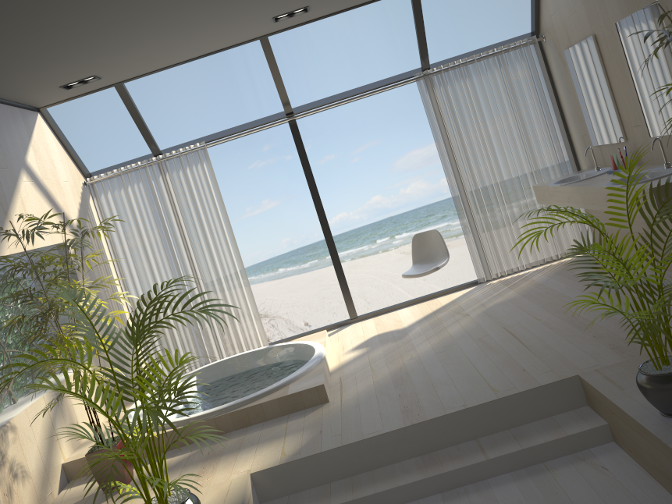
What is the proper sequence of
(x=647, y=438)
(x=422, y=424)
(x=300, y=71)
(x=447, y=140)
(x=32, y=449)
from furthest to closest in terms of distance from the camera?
(x=300, y=71), (x=447, y=140), (x=32, y=449), (x=422, y=424), (x=647, y=438)

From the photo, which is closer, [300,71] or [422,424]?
[422,424]

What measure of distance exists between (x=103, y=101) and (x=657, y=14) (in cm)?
1347

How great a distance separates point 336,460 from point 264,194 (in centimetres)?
1328

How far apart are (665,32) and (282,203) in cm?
1439

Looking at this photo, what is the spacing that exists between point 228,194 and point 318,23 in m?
4.70

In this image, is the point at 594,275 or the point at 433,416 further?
the point at 433,416

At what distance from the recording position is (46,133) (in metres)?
5.93

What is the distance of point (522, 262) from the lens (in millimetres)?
6582

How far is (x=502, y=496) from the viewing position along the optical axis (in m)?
3.33

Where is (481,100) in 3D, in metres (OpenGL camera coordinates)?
(1.38, 1.43, -6.48)

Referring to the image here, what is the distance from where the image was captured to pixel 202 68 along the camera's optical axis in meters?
16.3

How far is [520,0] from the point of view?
15593mm

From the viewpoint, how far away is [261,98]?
1658 centimetres

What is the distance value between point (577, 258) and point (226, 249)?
3293mm

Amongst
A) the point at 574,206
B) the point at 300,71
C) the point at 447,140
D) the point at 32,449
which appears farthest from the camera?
the point at 300,71

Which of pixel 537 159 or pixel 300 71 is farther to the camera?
pixel 300 71

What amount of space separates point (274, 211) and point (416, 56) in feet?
16.6

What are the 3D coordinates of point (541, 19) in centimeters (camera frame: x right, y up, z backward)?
(190, 215, -630)

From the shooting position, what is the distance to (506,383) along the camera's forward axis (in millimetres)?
3968

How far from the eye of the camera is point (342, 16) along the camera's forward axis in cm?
1639

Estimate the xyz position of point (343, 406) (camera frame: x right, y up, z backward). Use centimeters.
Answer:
(4, -97, -443)

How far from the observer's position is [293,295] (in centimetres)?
1697
